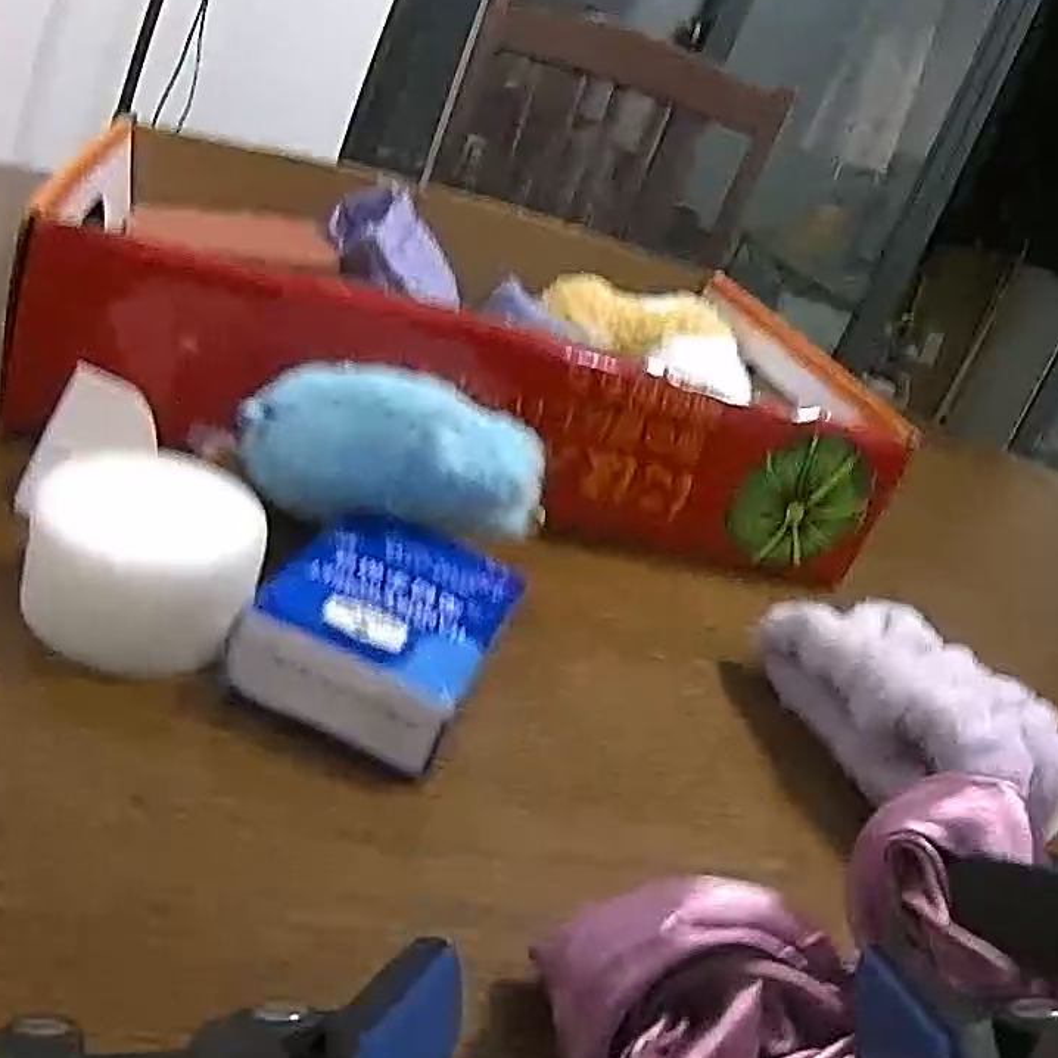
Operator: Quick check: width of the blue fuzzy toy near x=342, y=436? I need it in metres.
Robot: I'd estimate 0.038 m.
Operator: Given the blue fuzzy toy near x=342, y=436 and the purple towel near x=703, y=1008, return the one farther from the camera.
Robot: The blue fuzzy toy is more distant.
